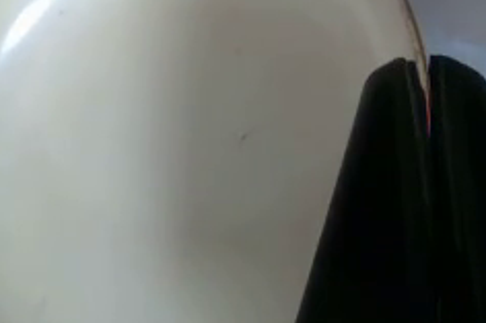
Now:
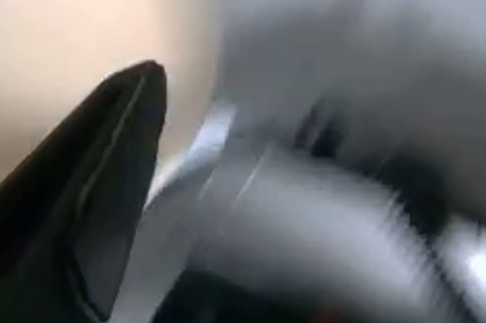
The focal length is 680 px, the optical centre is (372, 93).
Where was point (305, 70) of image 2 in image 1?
hidden
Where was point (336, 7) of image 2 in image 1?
hidden
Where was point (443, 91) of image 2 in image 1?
hidden
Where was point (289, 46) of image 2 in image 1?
hidden
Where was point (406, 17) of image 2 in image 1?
hidden
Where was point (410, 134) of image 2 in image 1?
hidden
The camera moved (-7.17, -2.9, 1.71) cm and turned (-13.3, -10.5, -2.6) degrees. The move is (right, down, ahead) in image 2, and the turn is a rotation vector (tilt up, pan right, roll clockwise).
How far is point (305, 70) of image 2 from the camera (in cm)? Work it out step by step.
Match in image 1: hidden, so can't triangulate
Depth by eye ≈ 77.9 cm
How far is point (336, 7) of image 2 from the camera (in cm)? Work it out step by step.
Match in image 1: hidden, so can't triangulate
Depth by eye ≈ 76.0 cm
